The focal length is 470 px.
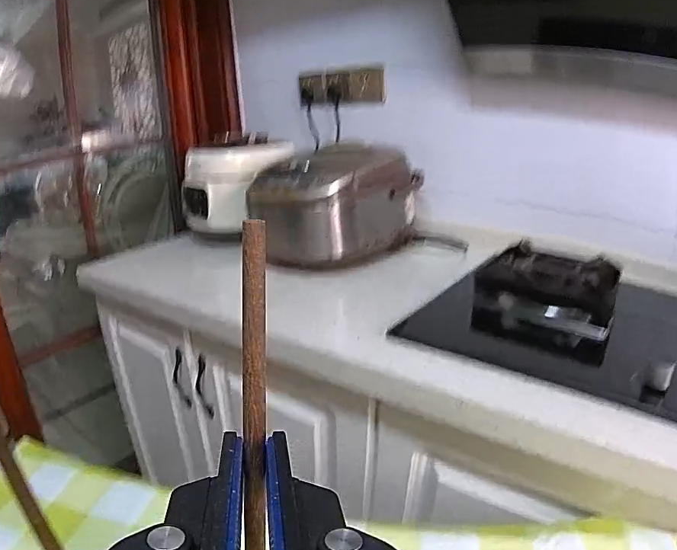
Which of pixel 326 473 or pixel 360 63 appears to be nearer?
pixel 326 473

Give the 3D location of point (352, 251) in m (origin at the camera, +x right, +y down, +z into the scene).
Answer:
(0.026, -0.043, 0.848)

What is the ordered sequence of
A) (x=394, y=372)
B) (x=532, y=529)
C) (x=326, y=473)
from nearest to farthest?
(x=532, y=529) < (x=394, y=372) < (x=326, y=473)

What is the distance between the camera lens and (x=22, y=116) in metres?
0.93

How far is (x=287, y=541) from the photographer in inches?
2.96

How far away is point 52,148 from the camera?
1018mm

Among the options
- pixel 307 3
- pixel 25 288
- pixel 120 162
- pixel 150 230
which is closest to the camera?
pixel 25 288

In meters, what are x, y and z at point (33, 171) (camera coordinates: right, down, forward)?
(-0.743, -0.285, 0.980)

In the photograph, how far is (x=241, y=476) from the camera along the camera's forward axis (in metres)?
0.10

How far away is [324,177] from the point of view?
797 millimetres

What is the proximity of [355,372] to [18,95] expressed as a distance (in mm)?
1043

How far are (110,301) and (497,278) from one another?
78.4 cm

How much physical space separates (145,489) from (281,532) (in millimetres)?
453

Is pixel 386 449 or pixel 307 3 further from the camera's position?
pixel 307 3

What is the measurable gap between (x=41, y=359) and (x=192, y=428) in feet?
1.73

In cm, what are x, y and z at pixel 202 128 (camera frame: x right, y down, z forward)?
(-39.6, -45.5, 134.4)

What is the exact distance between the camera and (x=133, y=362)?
966 mm

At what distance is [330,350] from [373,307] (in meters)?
0.14

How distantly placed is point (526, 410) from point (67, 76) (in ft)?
4.09

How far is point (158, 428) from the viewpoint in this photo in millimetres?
982

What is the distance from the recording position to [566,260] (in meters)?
0.68

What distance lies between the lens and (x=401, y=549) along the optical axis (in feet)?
1.24

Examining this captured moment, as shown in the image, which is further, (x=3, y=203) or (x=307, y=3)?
(x=307, y=3)
